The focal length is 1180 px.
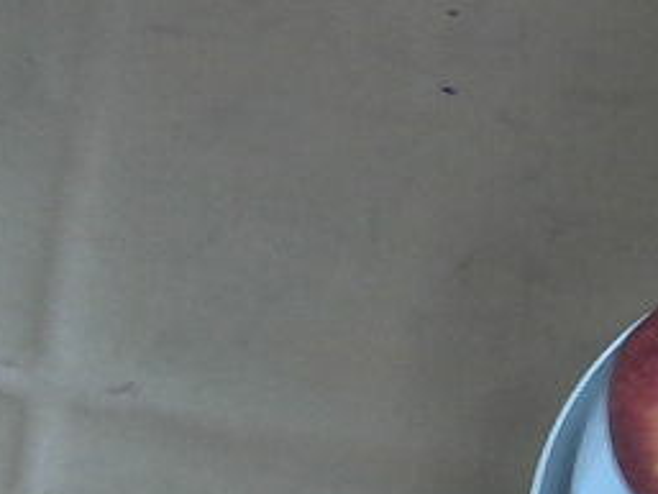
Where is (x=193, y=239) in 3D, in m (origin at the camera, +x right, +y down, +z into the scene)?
(-0.042, -0.002, 0.385)

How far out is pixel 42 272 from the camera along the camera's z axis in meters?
0.39

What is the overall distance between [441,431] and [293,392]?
0.05 meters

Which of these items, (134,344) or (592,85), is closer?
(592,85)

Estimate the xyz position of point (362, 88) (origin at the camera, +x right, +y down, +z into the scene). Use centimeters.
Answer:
(1.1, -5.0, 37.6)

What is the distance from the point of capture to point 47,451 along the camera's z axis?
0.40 meters

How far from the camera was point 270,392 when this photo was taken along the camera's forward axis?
0.38 metres

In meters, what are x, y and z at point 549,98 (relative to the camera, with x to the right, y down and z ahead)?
(0.069, -0.047, 0.368)

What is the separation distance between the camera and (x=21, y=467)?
396mm

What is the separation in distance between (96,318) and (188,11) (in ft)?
0.33

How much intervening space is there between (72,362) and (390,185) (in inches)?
4.53

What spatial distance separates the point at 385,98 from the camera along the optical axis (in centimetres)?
37.5

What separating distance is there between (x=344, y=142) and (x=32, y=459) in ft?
0.47

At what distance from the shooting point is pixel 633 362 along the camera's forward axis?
0.31 m

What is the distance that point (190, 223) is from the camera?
0.39 meters

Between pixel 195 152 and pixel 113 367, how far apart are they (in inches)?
2.88

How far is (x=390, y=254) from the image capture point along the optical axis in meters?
0.38

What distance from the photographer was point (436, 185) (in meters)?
0.37
